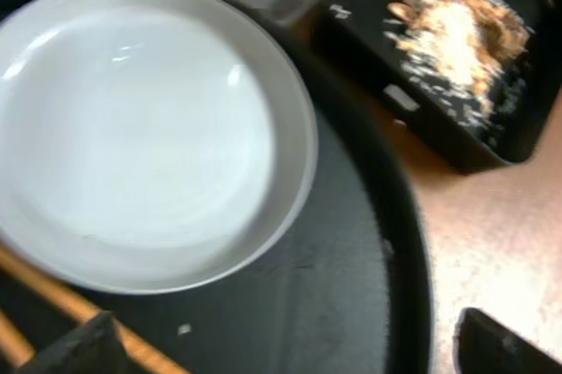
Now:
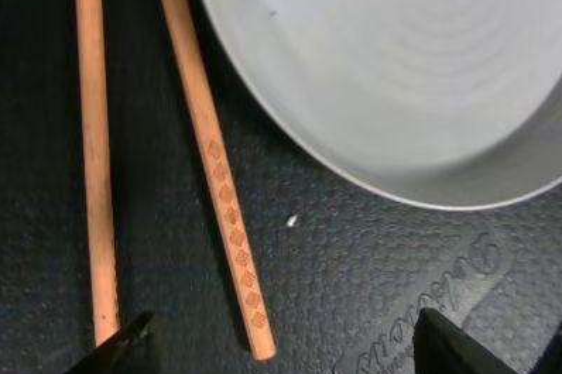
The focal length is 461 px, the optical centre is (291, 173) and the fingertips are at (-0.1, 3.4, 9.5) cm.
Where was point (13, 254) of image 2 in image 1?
out of view
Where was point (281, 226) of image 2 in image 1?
[180, 336]
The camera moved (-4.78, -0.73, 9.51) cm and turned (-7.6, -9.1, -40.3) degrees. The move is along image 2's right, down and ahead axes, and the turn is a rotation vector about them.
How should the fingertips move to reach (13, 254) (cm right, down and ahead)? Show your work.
Match in image 1: out of view, so can't triangulate
Depth by eye ≈ 13.2 cm
Right of the camera ≈ -8.1 cm
Down from the camera ≈ 2.4 cm
Offset = (right, down, depth) − fingertips = (-8.1, 2.4, 13.2) − (-0.1, 3.4, 9.5) = (-8.0, -1.0, 3.7) cm
If I closed now, would that point be between the fingertips? no
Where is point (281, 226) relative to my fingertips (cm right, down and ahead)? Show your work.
Match in image 1: (180, 336)
Lens distortion: small
Without the rotation = (180, 336) rotated by (7.6, 9.1, 40.3) degrees = (198, 191)
Shift in x = 198 − 281 = -83 px
Pixels from centre = 198 − 291 = -93 px
Depth = (focal length × move right − pixels from centre × move ahead) ÷ shift = (461 × (-4.78) − (-93) × 9.51) ÷ (-83) = (-2203.58 − (-884.43)) ÷ (-83) = -1319.15 ÷ (-83) = 15.9 cm
Right of the camera = (x − centre x) × depth ÷ focal length = (281 − 291) × 15.9 ÷ 461 = -0.3 cm
Down from the camera = (y − centre y) × depth ÷ focal length = (226 − 173) × 15.9 ÷ 461 = 1.8 cm
Offset = (right, down, depth) − fingertips = (-0.3, 1.8, 15.9) − (-0.1, 3.4, 9.5) = (-0.2, -1.6, 6.4) cm
If I closed now, would that point be between the fingertips? no
